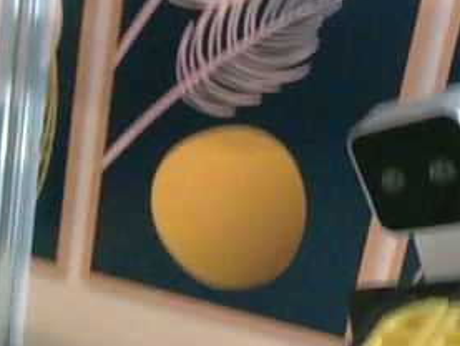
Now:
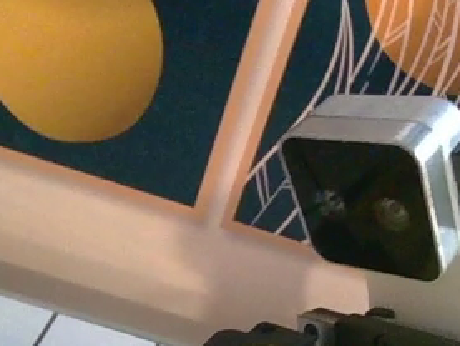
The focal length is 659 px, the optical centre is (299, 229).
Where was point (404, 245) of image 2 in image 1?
moved
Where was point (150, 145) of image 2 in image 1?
[300, 285]
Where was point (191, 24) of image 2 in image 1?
[329, 177]
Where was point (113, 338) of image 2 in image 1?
out of view
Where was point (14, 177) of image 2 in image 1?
[187, 321]
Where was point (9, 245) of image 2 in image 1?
out of view
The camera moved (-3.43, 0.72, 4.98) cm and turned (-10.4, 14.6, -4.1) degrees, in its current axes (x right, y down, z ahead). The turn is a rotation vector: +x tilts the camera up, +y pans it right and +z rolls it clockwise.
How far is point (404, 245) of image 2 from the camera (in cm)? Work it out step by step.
In image 1: it moved, so can't triangulate
Depth by eye ≈ 16.6 cm
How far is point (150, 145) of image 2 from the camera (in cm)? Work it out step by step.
In image 1: (300, 285)
Lens distortion: small
Without the rotation = (300, 285) rotated by (10.4, -14.6, 4.1) degrees = (128, 158)
Parallax in x = 128 - 150 = -22 px
Pixels from centre = 128 - 299 = -171 px
Depth = (focal length * move right - pixels from centre * move ahead) / parallax = (659 * (-3.43) - (-171) * 4.98) / (-22) = (-2260.37 - (-851.58)) / (-22) = -1408.79 / (-22) = 64.0 cm
